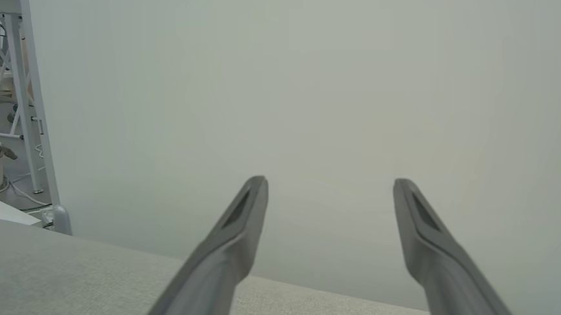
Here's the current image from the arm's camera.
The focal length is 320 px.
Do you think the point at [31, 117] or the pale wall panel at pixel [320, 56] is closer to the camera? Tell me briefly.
The pale wall panel at pixel [320, 56] is closest.
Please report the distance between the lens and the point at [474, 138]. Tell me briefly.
47.0 centimeters or so.
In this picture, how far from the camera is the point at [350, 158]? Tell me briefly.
The camera is 54.7 centimeters from the point at [350, 158].
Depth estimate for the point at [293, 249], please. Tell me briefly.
About 64.0 centimeters.
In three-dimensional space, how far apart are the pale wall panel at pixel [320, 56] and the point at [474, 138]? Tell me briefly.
About 28.1 centimeters.
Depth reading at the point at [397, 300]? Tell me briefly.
Looks like 59.1 centimeters.
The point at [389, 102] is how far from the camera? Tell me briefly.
It's about 49.9 centimeters away.
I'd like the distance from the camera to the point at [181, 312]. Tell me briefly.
6.5 centimeters.
